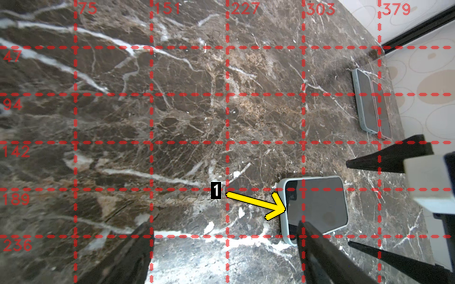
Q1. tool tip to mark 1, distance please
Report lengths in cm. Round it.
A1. 13

